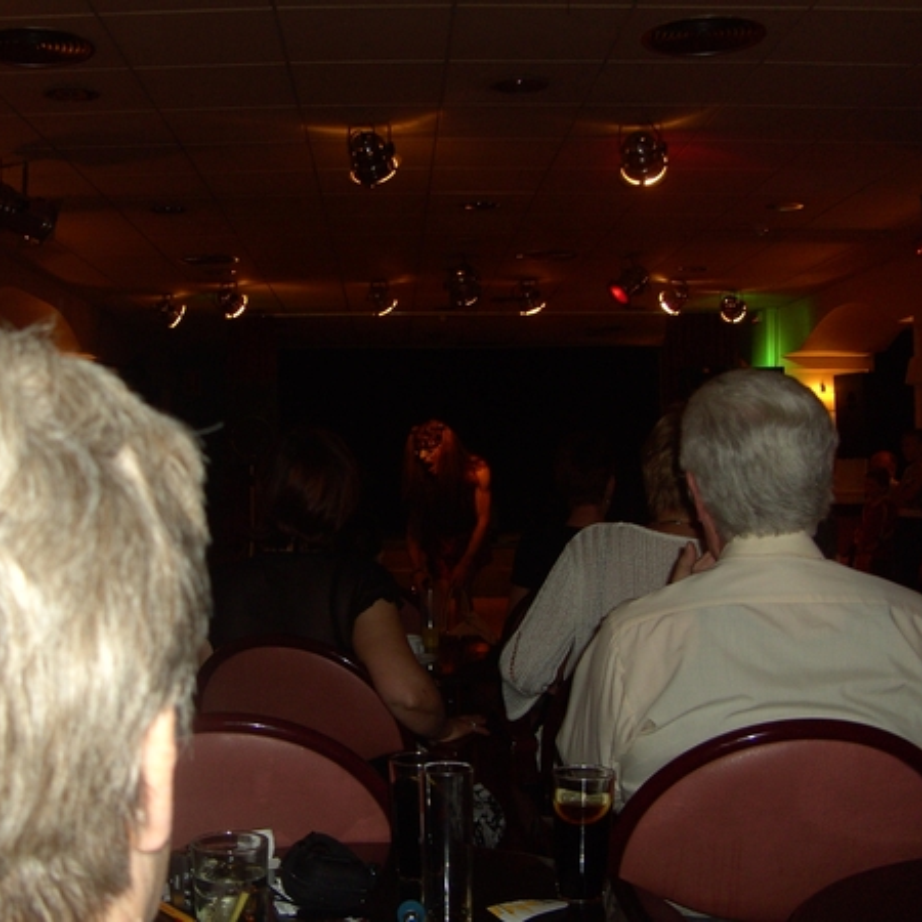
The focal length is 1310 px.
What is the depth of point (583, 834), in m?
1.347
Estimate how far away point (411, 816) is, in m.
1.397
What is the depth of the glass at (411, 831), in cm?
143.0
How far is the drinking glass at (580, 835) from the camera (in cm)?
138.0
